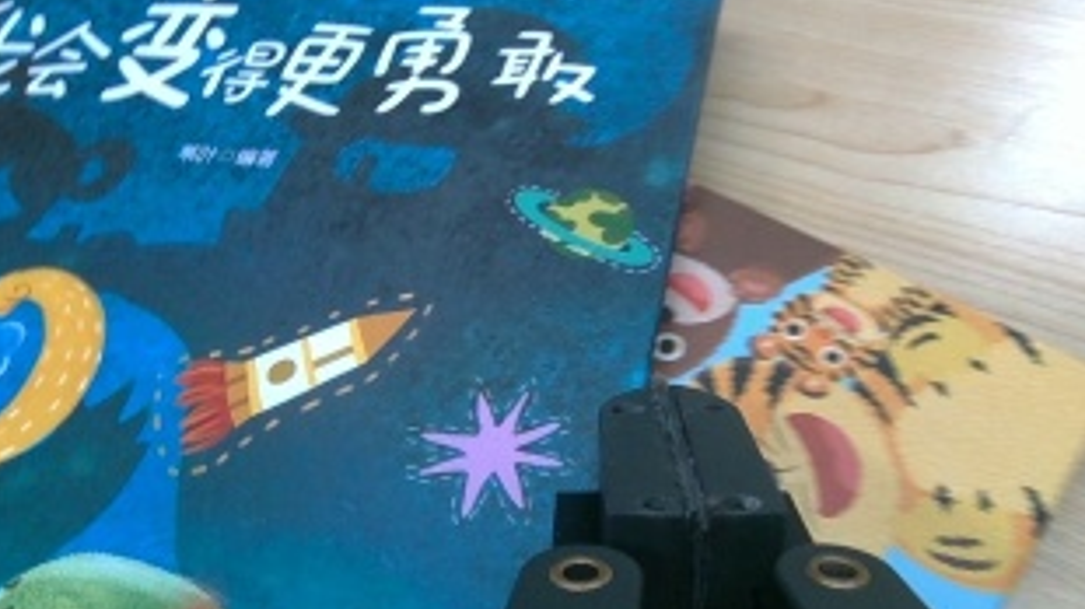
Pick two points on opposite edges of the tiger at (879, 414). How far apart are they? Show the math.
Actual span ≈ 4.8 cm
Endpoints: (749, 356), (1036, 485)
Span in the image = √((1036 - 749)² + (485 - 356)²) = 315 px
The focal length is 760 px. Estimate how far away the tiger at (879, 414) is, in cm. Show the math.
Depth = focal length · actual span / span in the image = 760 · 4.8 / 315 = 11.6 cm
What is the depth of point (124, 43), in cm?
18.9
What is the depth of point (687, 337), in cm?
13.3
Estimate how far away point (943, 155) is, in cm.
17.3
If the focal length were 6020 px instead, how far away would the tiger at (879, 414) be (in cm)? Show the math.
Depth = focal length · actual span / span in the image = 6020 · 4.8 / 315 = 91.7 cm
